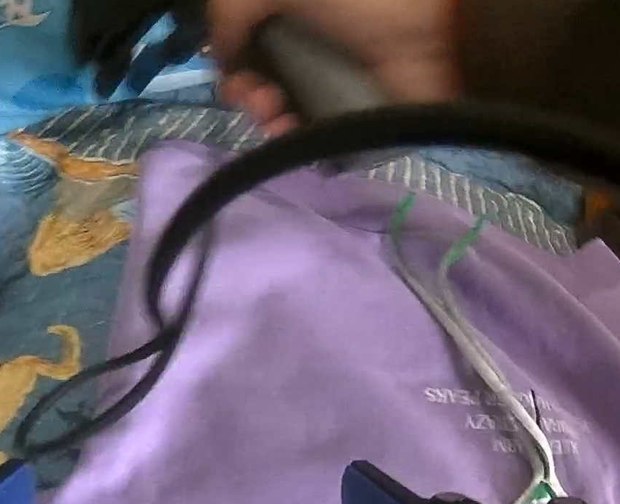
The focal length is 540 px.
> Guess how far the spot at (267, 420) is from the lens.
about 211 mm
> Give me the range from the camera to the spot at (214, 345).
about 231 mm
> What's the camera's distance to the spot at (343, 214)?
about 330 mm
